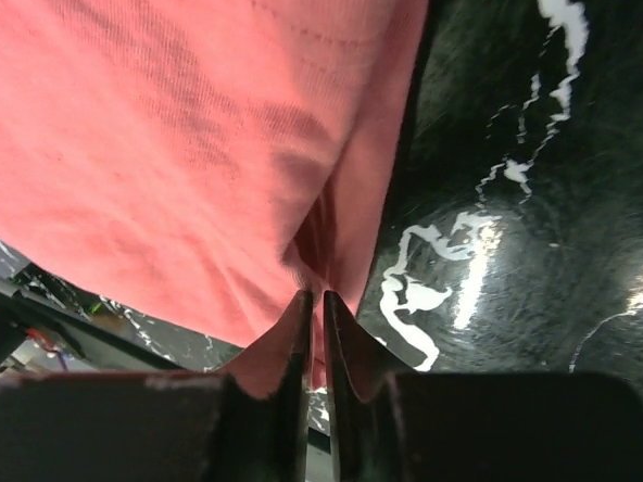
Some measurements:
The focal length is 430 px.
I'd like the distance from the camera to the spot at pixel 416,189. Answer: 11.6 cm
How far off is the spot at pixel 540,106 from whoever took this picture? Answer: 8.6 cm
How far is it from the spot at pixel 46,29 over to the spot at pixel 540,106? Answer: 12.4 cm
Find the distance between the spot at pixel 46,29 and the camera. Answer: 11.2 cm
